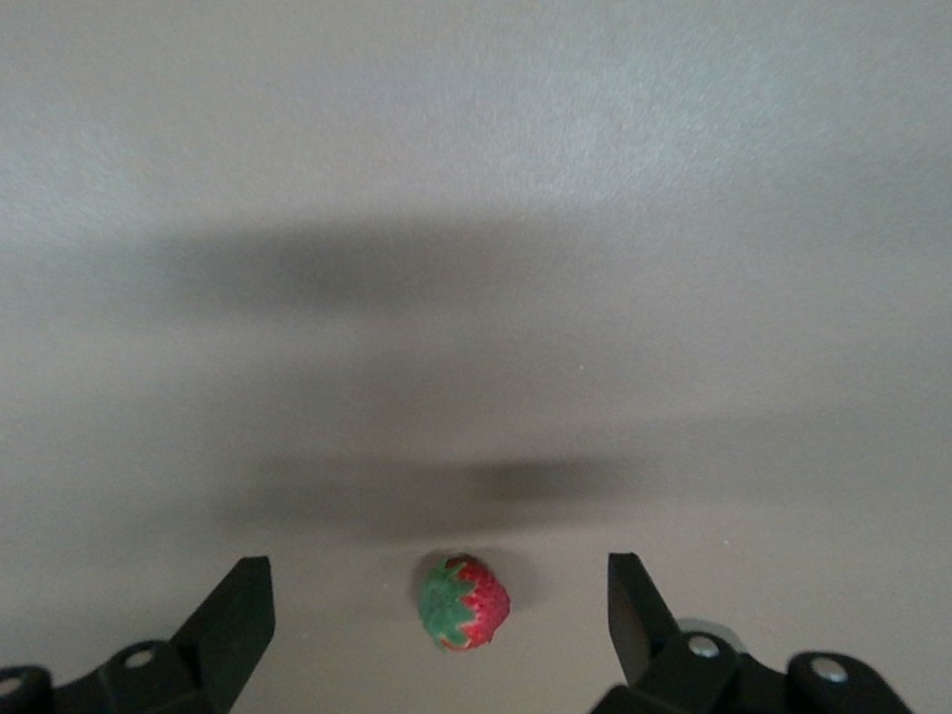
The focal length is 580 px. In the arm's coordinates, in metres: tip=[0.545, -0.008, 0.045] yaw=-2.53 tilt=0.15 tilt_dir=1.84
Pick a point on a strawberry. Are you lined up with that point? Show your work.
Strawberry: pixel (464, 603)
Where the gripper would land: (456, 482)
Gap right in the picture ~ 0.003 m
Gap up in the picture ~ -0.043 m
Picture right, in the arm's axes = (cos(yaw), sin(yaw)) = (cos(-2.53), sin(-2.53)) = (-0.819, -0.574)
Picture up, in the arm's axes = (-sin(yaw), cos(yaw)) = (0.574, -0.819)
Move = gap right * picture right + gap up * picture up = 0.003 * (-0.819, -0.574) + (-0.043) * (0.574, -0.819) = (-0.027, 0.033) m
Goal = tip + move = (0.545, -0.008) + (-0.027, 0.033) = (0.518, 0.025) m
Length of the move = sqrt((-0.027)**2 + 0.033**2) = 0.043 m
Lined up (within 0.02 m)? 0.043 >= 0.02, so no
